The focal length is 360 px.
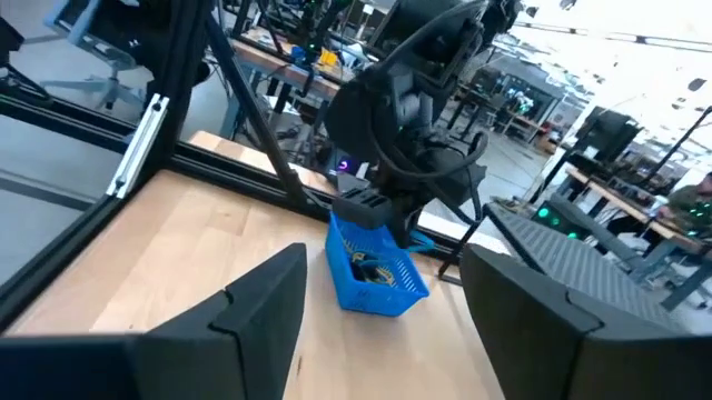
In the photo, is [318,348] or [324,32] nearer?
[318,348]

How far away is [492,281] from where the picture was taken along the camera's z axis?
0.088m

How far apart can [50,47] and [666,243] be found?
15.974 ft

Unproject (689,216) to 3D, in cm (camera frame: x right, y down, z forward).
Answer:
(260.3, 14.2, 279.0)

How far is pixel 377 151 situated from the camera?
0.992ft

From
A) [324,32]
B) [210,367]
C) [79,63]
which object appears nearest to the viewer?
[210,367]

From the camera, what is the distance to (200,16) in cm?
45.6

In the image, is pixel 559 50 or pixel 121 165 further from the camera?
pixel 559 50

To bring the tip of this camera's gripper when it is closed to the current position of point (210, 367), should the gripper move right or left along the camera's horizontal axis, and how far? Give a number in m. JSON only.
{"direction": "left", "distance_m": 0.030}

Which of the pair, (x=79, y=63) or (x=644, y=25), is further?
(x=644, y=25)

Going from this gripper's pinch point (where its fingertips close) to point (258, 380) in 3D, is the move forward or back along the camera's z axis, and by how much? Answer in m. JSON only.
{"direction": "back", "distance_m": 0.042}

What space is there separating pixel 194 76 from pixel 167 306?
1.015 ft

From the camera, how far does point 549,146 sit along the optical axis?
4.828m

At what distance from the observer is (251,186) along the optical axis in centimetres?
58.3

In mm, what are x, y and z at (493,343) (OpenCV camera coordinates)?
(34, 36, 88)

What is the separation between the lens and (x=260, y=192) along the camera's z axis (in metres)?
0.586

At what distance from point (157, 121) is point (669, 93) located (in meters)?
5.006

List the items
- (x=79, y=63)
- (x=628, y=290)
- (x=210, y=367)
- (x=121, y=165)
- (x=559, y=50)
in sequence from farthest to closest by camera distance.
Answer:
1. (x=559, y=50)
2. (x=79, y=63)
3. (x=628, y=290)
4. (x=121, y=165)
5. (x=210, y=367)

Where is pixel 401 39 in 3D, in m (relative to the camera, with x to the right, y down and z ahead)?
(0.041, -0.141, 0.320)

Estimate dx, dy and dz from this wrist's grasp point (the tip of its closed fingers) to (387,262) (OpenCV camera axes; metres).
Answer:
(0.040, 0.080, 0.443)

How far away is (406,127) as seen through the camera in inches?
14.06

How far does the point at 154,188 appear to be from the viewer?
499 millimetres

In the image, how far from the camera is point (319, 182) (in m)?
0.730

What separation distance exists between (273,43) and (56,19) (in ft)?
3.699

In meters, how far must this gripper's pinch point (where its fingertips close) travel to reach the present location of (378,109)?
0.198

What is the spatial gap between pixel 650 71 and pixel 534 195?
1881mm

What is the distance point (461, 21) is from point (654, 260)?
330.2cm
